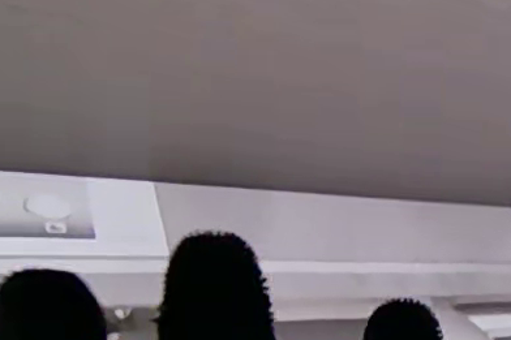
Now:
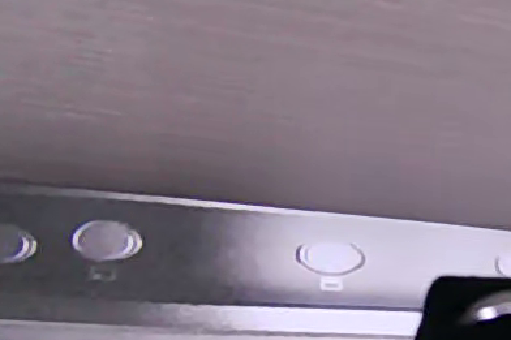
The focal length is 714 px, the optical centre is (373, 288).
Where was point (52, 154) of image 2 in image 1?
out of view
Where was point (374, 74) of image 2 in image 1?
out of view
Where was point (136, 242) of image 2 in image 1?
out of view
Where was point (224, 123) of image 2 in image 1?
out of view
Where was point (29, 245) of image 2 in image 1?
out of view
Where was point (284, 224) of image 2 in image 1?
out of view
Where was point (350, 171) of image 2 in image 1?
out of view
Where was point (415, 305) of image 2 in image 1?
out of view
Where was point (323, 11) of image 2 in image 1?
out of view
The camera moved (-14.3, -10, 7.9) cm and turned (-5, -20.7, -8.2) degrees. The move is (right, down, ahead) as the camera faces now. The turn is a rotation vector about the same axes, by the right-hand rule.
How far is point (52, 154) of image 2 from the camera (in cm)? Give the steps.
Match in image 1: out of view, so can't triangulate
Depth ≈ 27.1 cm
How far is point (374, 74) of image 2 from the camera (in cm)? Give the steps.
Match in image 1: out of view, so can't triangulate
Depth ≈ 20.8 cm
